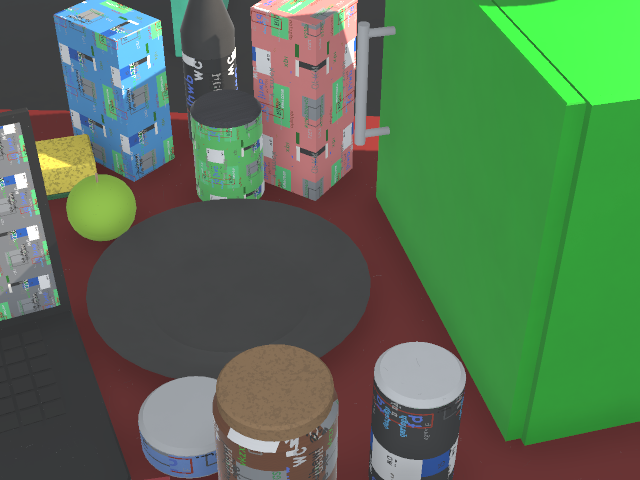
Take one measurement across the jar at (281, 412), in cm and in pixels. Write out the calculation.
Physical size ≈ 8.6 cm
Edges: (213, 412), (337, 412)
Size in pixels = 337 - 213 = 124 px
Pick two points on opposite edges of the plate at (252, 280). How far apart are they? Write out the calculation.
Physical size ≈ 26.4 cm
Edges: (89, 314), (363, 258)
Size in pixels = √((363 - 89)² + (314 - 258)²) = 280 px
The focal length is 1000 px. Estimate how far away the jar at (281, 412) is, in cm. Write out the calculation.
Distance = focal length · physical size / size in pixels = 1000 · 8.6 / 124 = 69.4 cm
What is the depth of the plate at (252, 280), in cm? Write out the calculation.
Distance = focal length · physical size / size in pixels = 1000 · 26.4 / 280 = 94.3 cm
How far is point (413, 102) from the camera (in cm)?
91.3
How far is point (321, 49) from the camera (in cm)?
98.1
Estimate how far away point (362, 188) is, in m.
1.10
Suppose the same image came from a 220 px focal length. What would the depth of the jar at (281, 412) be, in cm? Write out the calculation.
Distance = focal length · physical size / size in pixels = 220 · 8.6 / 124 = 15.3 cm
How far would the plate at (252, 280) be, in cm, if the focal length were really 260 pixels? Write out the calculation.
Distance = focal length · physical size / size in pixels = 260 · 26.4 / 280 = 24.5 cm
